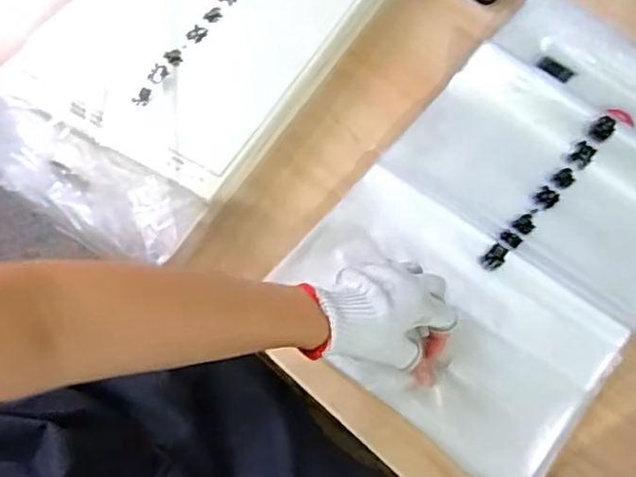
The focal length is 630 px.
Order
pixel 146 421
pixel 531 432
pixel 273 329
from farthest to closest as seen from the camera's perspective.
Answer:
pixel 146 421
pixel 531 432
pixel 273 329

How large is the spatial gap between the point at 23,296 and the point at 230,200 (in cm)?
29.7

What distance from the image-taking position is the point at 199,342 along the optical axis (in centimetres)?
43.3

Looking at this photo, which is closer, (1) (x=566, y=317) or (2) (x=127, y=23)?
(1) (x=566, y=317)

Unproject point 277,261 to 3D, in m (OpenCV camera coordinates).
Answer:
(-0.038, 0.022, 0.595)

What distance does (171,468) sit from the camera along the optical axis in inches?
22.07

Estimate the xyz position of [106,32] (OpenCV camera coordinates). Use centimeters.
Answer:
(-22.1, -21.5, 68.8)

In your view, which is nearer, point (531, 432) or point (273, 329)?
point (273, 329)

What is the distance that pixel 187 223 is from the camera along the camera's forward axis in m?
0.599

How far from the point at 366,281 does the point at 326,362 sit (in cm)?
9.5

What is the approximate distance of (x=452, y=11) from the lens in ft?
2.418

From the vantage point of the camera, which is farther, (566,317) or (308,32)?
(308,32)

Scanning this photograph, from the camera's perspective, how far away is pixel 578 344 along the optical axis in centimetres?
53.9

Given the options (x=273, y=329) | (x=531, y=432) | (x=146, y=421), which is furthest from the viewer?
(x=146, y=421)

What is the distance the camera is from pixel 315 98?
69.0 cm

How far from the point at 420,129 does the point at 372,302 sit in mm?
237

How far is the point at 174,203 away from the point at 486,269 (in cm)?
29.9

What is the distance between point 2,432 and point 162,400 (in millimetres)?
141

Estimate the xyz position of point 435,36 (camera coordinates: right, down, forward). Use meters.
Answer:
(0.133, -0.226, 0.725)

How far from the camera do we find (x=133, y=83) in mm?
658

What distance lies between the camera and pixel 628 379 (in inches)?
21.43

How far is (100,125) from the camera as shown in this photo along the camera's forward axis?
642 millimetres

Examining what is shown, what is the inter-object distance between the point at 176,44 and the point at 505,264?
1.332ft
